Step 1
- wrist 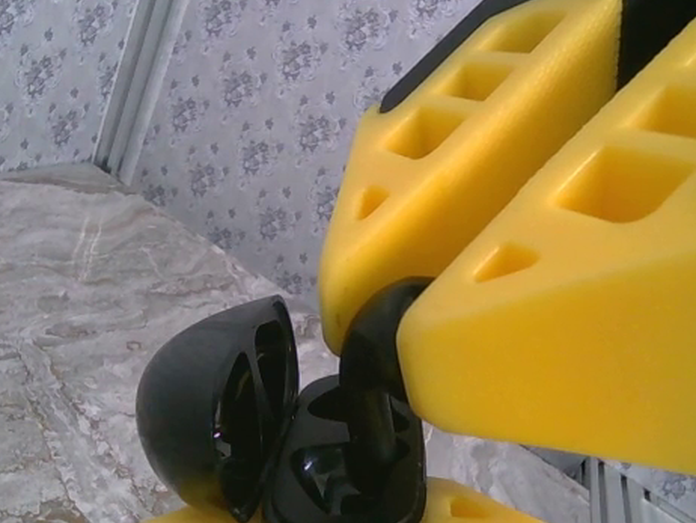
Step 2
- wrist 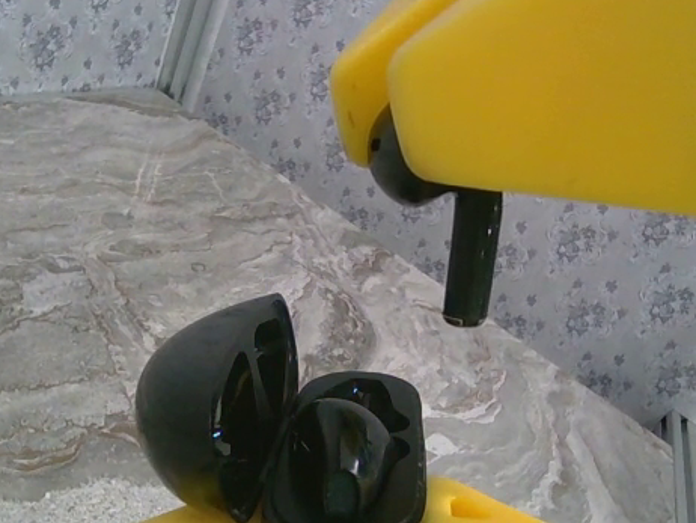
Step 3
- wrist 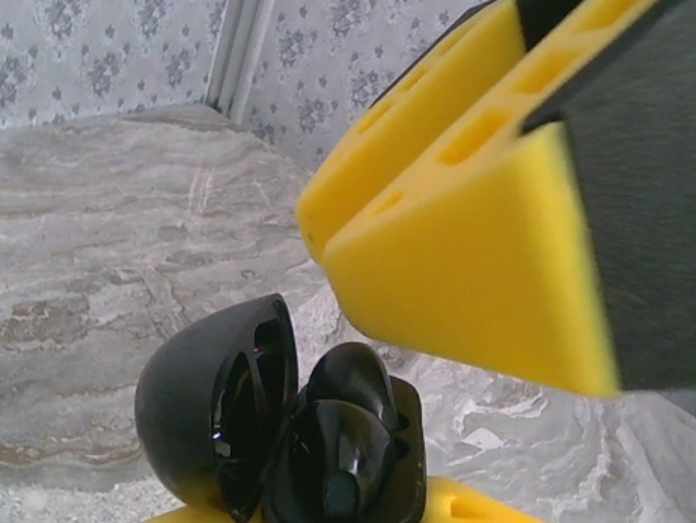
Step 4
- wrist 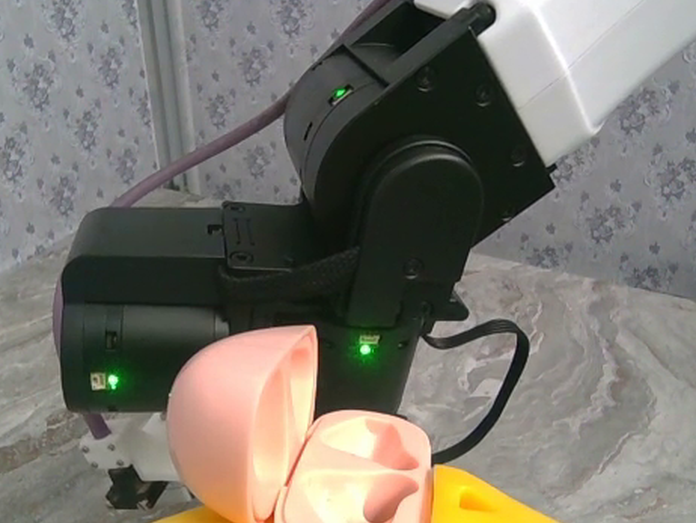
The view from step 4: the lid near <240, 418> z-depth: 0.07 m.
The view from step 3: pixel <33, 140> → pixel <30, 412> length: 0.33 m.
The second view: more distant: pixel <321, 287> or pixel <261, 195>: Pixel <261, 195>.
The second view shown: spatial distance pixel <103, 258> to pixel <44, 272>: 0.05 m.
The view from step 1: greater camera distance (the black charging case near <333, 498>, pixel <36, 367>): Pixel <36, 367>.
